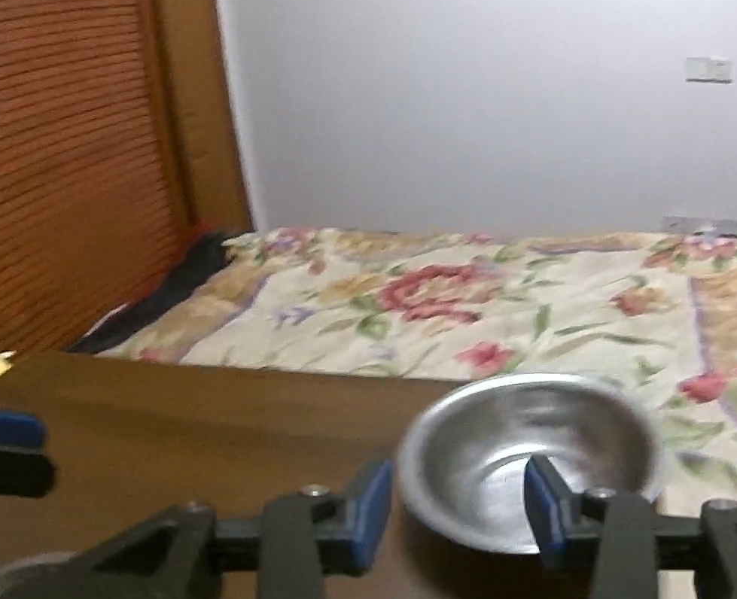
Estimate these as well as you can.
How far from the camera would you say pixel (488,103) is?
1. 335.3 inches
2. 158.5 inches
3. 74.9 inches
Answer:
3
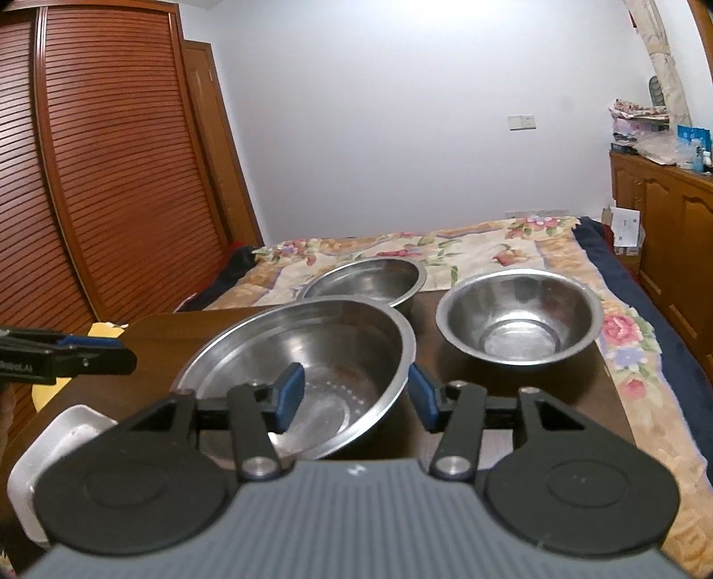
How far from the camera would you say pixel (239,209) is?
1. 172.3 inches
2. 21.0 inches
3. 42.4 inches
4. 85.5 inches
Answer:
4
